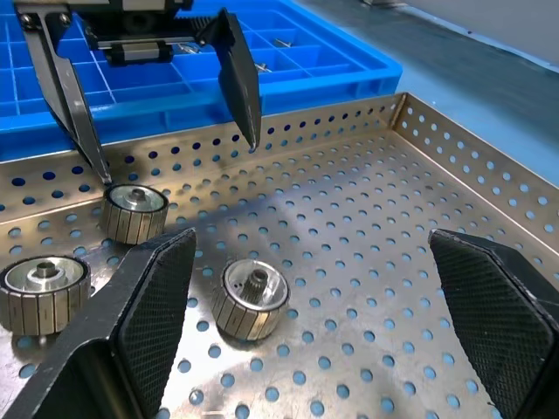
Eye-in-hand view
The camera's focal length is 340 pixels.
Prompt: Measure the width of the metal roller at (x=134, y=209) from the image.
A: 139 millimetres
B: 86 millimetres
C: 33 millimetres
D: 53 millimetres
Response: C

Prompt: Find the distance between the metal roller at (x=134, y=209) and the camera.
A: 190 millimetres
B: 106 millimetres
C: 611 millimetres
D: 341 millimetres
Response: A

